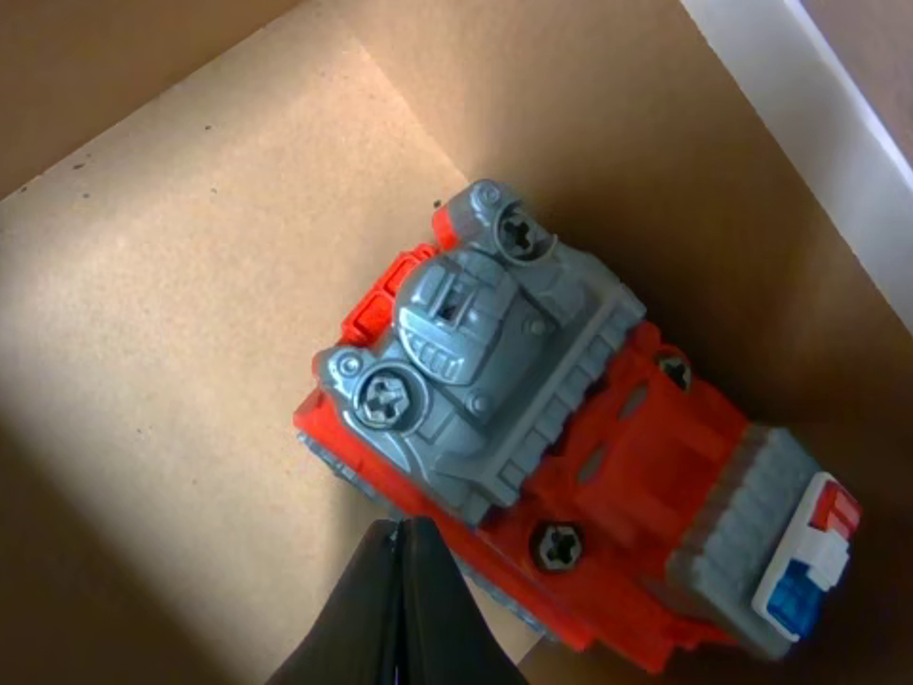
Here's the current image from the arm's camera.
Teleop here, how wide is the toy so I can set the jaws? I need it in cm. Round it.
My estimate is 6 centimetres.
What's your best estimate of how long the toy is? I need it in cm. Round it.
About 9 centimetres.
